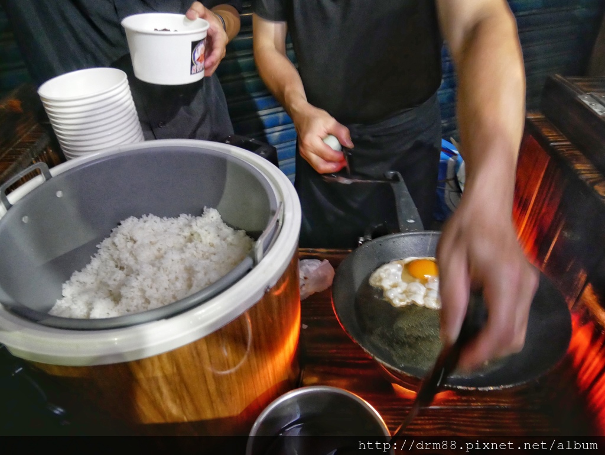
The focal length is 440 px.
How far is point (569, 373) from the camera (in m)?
0.542
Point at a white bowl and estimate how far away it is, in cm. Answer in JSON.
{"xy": [93, 115], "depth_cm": 63.3}
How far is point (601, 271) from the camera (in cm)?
56.2
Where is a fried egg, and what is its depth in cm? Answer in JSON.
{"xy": [409, 282], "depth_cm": 62.5}
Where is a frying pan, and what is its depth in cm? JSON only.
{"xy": [421, 325], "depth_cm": 58.0}
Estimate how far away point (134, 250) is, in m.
0.587
